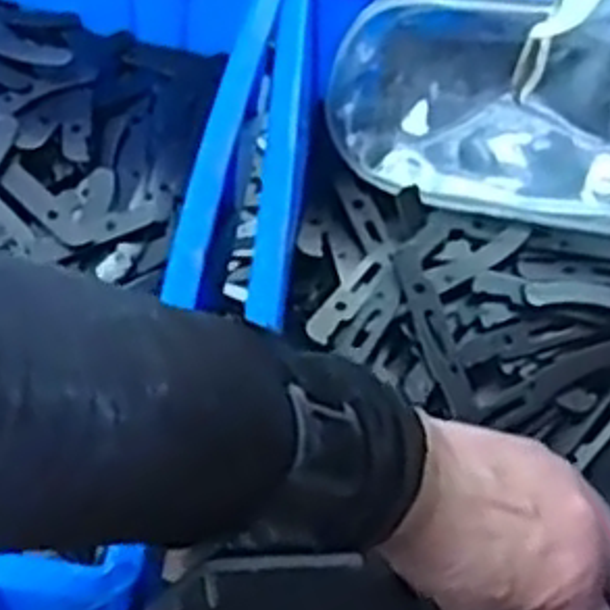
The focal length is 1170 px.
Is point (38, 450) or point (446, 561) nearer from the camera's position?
point (38, 450)

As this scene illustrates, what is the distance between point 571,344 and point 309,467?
26.7cm

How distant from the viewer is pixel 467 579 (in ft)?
1.450

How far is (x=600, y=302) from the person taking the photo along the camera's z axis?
59.8 centimetres

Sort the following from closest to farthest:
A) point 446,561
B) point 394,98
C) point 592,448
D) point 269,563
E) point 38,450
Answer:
point 38,450 → point 269,563 → point 446,561 → point 592,448 → point 394,98

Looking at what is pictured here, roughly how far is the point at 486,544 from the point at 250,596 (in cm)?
12.7

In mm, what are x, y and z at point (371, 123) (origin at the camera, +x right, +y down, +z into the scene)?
(35, -97, 635)

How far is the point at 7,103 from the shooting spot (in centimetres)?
65.4

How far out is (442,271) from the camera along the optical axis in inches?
23.59

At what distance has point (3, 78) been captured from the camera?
66.7 cm

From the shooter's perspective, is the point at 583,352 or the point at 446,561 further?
the point at 583,352

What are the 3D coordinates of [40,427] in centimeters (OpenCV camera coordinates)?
(-6.2, 2.9, 27.1)

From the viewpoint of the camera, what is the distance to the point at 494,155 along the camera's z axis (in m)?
0.619

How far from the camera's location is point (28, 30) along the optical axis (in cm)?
71.1

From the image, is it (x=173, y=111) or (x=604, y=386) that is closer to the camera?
(x=604, y=386)

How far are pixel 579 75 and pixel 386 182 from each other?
112 mm

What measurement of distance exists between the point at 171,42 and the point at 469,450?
0.366m

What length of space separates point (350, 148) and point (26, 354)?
15.62 inches

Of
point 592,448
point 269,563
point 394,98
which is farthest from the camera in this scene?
point 394,98

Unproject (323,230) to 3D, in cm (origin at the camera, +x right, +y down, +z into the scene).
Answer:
(1.0, -4.0, 63.2)

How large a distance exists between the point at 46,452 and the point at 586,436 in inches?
14.17

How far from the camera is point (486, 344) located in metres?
0.583

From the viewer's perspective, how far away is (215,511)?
34.9 centimetres
